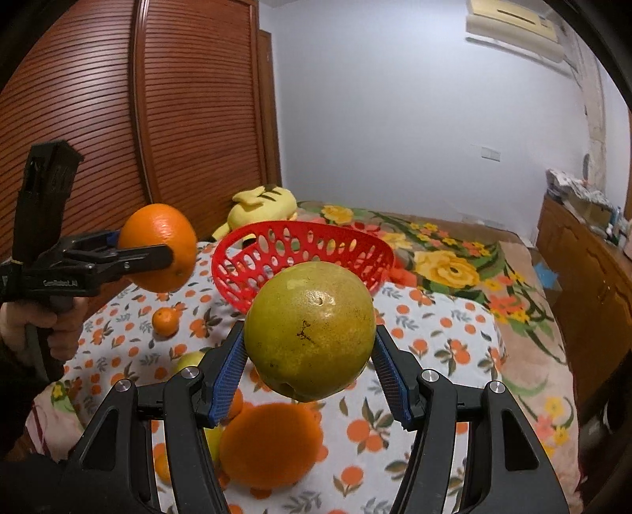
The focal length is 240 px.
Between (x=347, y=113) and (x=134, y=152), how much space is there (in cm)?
175.4

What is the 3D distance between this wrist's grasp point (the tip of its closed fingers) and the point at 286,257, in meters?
0.299

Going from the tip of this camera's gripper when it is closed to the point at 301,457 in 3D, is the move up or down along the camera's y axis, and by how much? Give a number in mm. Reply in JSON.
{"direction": "down", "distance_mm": 109}

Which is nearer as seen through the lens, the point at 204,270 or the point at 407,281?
the point at 204,270

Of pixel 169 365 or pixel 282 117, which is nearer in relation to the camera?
pixel 169 365

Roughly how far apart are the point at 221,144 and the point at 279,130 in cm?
140.2

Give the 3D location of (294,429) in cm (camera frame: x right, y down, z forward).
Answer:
(-1.2, 12.6, 15.2)

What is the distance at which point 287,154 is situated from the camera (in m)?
2.287

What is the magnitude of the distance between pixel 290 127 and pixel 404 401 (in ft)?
8.099

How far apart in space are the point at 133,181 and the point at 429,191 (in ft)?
6.786

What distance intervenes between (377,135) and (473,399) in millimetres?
2142

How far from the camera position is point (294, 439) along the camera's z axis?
146 millimetres

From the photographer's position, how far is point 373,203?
2.155 m

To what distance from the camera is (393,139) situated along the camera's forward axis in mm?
1766

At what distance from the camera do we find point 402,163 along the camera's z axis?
1843 millimetres

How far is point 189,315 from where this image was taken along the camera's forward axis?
36.2 cm

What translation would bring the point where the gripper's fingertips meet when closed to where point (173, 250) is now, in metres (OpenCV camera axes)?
(-0.109, -0.046, 0.043)

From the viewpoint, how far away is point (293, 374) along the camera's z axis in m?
0.083

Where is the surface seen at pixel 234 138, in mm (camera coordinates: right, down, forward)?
(-377, -617, 1064)

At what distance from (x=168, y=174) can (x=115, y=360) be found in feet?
2.541

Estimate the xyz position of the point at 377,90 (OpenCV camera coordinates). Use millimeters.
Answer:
(561, -1421, 1590)

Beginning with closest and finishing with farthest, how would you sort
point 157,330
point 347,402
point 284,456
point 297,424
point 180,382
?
point 180,382 → point 284,456 → point 297,424 → point 347,402 → point 157,330

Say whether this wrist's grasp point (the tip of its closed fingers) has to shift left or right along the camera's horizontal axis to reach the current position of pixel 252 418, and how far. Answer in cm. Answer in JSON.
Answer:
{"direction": "left", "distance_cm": 4.6}

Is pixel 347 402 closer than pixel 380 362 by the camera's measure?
No

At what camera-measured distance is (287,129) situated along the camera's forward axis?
84.30 inches

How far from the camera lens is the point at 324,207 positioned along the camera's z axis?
1475 millimetres

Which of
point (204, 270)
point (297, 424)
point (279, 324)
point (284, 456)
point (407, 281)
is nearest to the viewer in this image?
point (279, 324)
